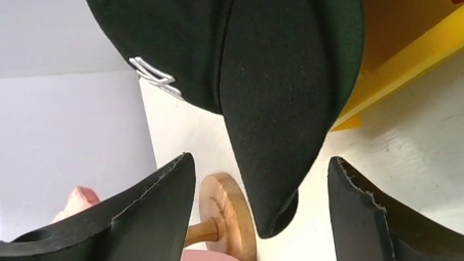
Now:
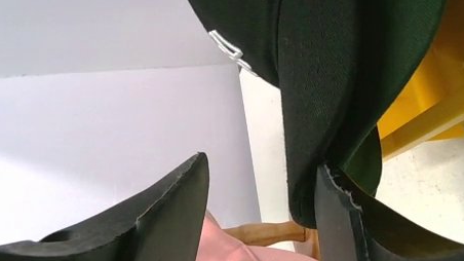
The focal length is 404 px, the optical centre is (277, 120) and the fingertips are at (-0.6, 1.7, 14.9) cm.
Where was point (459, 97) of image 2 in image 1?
[355, 91]
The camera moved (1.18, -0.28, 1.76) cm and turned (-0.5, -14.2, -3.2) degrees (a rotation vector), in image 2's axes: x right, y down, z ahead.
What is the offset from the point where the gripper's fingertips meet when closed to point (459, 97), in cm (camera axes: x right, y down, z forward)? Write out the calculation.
In image 1: (355, 91)
Lens distortion: small
With the camera's turn undone = (355, 91) rotated by (0.5, 14.2, 3.2) degrees = (468, 93)
Parallax in x = 468 - 459 = 9 px, too small to triangulate
Depth by eye ~ 19.0 cm
Right of the camera = (x - centre x) * depth / focal length = (459 - 277) * 19.0 / 404 = 8.6 cm
Down from the camera = (y - centre y) * depth / focal length = (97 - 120) * 19.0 / 404 = -1.1 cm
From the fingertips = (right, down, depth) - fingertips = (8.6, -1.1, 19.0) - (-0.6, 1.7, 14.9) = (9.2, -2.8, 4.1) cm
If I closed now, would that point be between the fingertips? no
